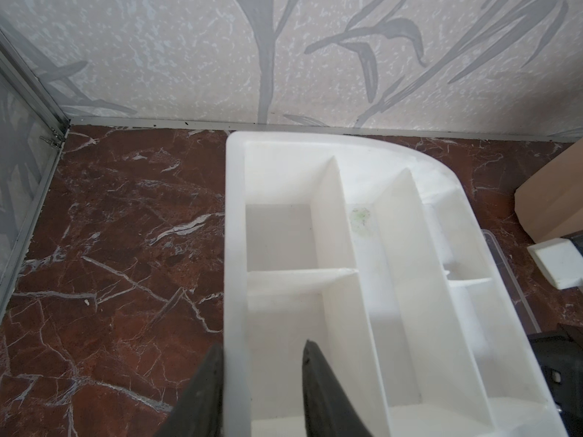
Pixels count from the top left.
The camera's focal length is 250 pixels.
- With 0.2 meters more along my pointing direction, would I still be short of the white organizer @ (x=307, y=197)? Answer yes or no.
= no
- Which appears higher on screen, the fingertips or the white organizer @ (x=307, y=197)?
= the white organizer @ (x=307, y=197)
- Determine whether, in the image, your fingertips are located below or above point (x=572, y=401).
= above
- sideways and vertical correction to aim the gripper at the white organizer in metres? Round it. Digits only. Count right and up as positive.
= [+0.03, +0.02]
